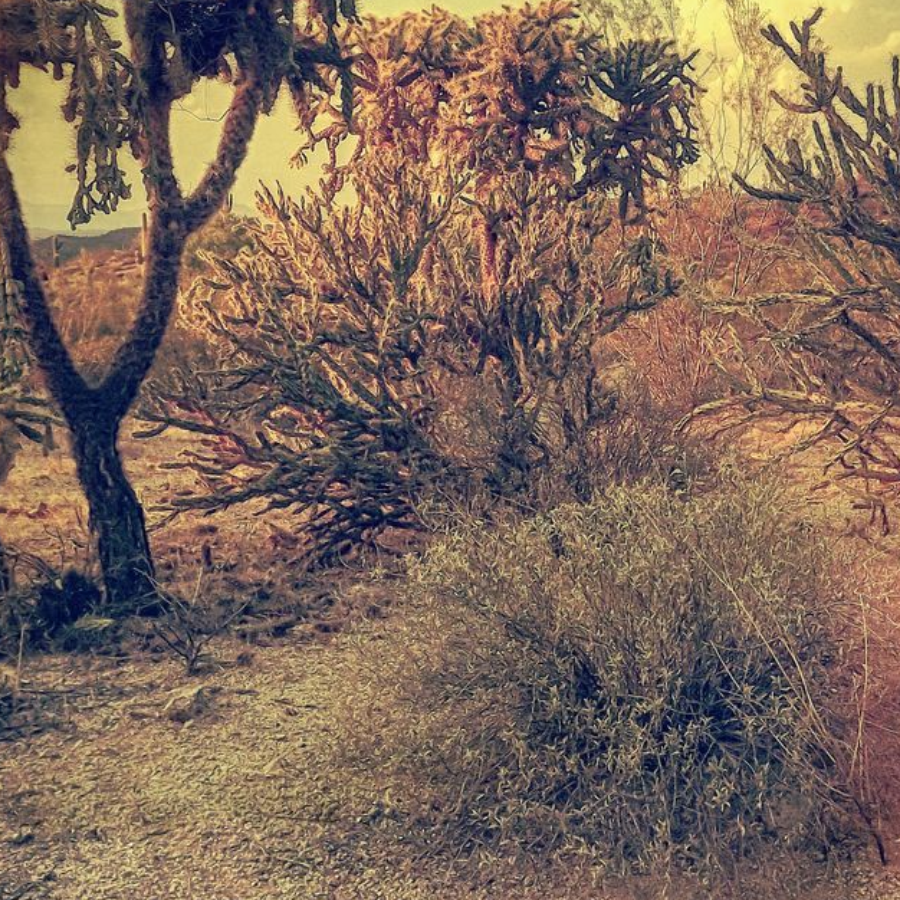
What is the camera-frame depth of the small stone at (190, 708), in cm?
539.1
